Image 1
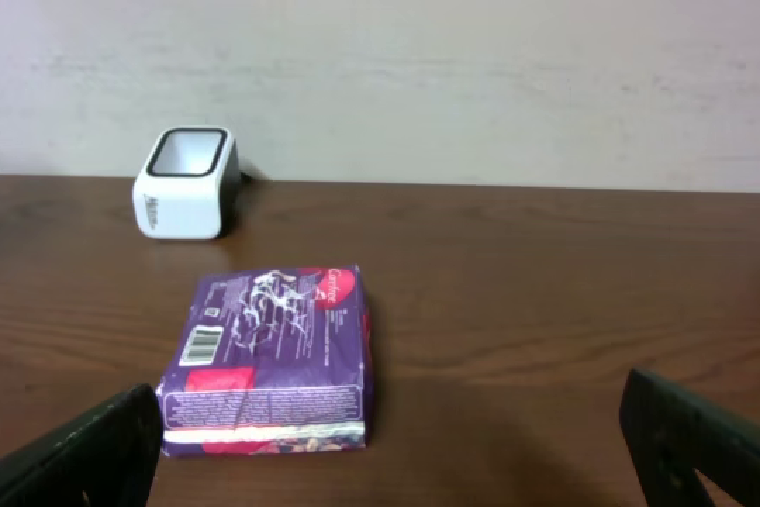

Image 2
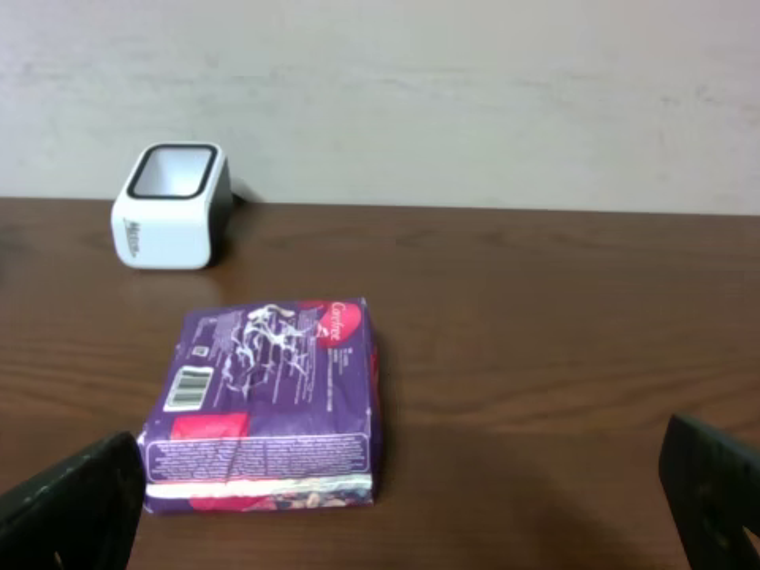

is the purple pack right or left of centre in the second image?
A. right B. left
B. left
